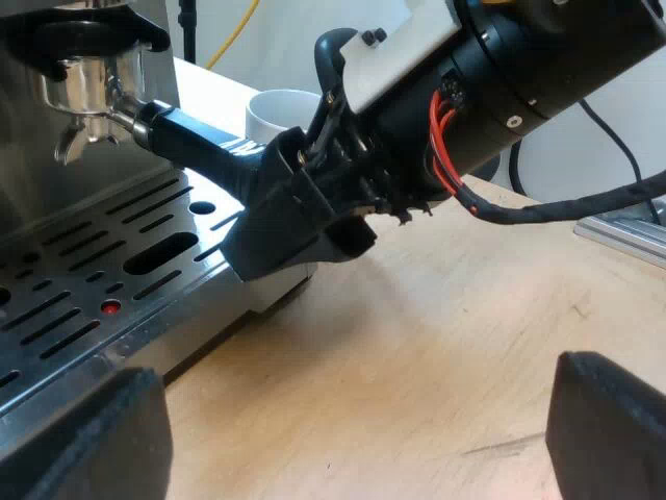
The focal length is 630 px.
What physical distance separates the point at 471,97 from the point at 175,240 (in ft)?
0.831

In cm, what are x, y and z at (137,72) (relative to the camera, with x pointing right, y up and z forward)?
(-10.9, 10.4, 34.0)

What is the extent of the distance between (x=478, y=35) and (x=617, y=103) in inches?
47.00

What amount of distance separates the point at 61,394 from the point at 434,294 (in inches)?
11.23

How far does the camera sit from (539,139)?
1.416 m

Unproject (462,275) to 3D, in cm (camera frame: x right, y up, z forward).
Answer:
(10.0, -0.8, 52.4)

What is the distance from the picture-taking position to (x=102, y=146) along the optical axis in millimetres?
429

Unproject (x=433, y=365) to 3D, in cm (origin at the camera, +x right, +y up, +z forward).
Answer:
(6.3, -6.8, 43.5)

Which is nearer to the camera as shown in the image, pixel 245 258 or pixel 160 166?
pixel 245 258

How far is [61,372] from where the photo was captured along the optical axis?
0.316 metres

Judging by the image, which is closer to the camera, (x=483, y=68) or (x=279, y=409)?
(x=483, y=68)

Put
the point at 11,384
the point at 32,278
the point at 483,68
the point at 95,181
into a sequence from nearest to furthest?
the point at 483,68
the point at 11,384
the point at 32,278
the point at 95,181

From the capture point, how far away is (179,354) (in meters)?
0.370

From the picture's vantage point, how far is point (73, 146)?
0.351m

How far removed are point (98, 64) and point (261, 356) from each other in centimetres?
20.3

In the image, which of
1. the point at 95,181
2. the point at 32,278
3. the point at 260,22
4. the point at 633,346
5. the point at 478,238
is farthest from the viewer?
the point at 260,22

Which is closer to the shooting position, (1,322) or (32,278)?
(1,322)

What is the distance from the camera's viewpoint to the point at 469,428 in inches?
15.53

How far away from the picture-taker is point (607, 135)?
1321mm

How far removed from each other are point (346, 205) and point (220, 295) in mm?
155

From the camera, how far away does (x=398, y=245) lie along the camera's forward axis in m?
0.548

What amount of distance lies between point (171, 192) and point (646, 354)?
0.371 metres

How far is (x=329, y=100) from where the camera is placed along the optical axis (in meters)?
0.257
